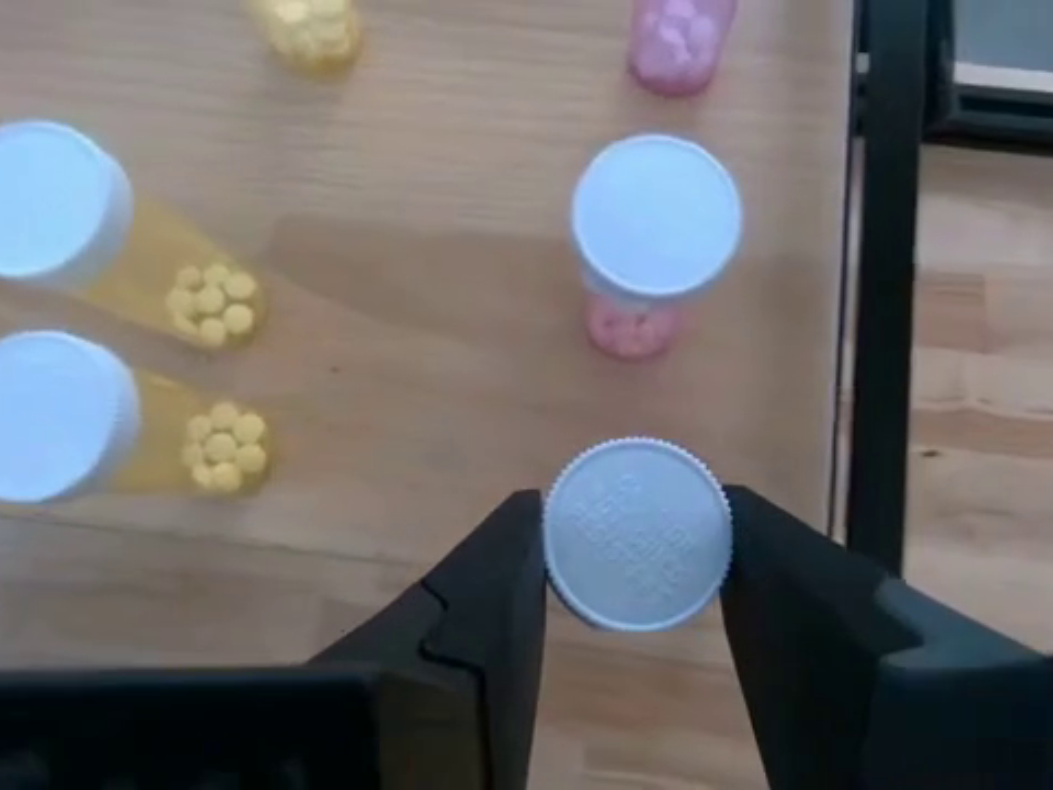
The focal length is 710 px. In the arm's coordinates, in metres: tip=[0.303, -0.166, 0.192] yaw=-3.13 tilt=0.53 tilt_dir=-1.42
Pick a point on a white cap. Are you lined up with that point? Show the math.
White cap: pixel (44, 402)
Going straight down, the gripper lands at: (637, 516)
Error right in the image ≈ -0.091 m
Error up in the image ≈ 0.017 m
Image right, in the arm's axes = (cos(yaw), sin(yaw)) = (cos(-3.13), sin(-3.13)) = (-1.000, -0.012)
Image up, in the arm's axes = (-sin(yaw), cos(yaw)) = (0.012, -1.000)
Move = error right · image right + error up · image up = -0.091 · (-1.000, -0.012) + 0.017 · (0.012, -1.000) = (0.091, -0.016) m
New position = tip + move = (0.303, -0.166) + (0.091, -0.016) = (0.394, -0.182) m
Length of the move = √(0.091² + (-0.016)²) = 0.092 m
Lined up (within 0.02 m)? 0.092 ≥ 0.02, so no
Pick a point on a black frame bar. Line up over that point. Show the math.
Black frame bar: pixel (1005, 119)
Going straight down, the gripper lands at: (637, 516)
Error right in the image ≈ 0.173 m
Error up in the image ≈ 0.179 m
Image right, in the arm's axes = (cos(yaw), sin(yaw)) = (cos(-3.13), sin(-3.13)) = (-1.000, -0.012)
Image up, in the arm's axes = (-sin(yaw), cos(yaw)) = (0.012, -1.000)
Move = error right · image right + error up · image up = 0.173 · (-1.000, -0.012) + 0.179 · (0.012, -1.000) = (-0.171, -0.181) m
New position = tip + move = (0.303, -0.166) + (-0.171, -0.181) = (0.132, -0.347) m
Length of the move = √((-0.171)² + (-0.181)²) = 0.249 m
Already lined up (within 0.02 m)? 0.249 ≥ 0.02, so no
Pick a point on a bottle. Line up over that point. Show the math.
Bottle: pixel (55, 229)
Going straight down, the gripper lands at: (637, 516)
Error right in the image ≈ -0.091 m
Error up in the image ≈ 0.045 m
Image right, in the arm's axes = (cos(yaw), sin(yaw)) = (cos(-3.13), sin(-3.13)) = (-1.000, -0.012)
Image up, in the arm's axes = (-sin(yaw), cos(yaw)) = (0.012, -1.000)
Move = error right · image right + error up · image up = -0.091 · (-1.000, -0.012) + 0.045 · (0.012, -1.000) = (0.092, -0.044) m
New position = tip + move = (0.303, -0.166) + (0.092, -0.044) = (0.395, -0.210) m
Length of the move = √(0.092² + (-0.044)²) = 0.102 m
Already lined up (within 0.02 m)? 0.102 ≥ 0.02, so no
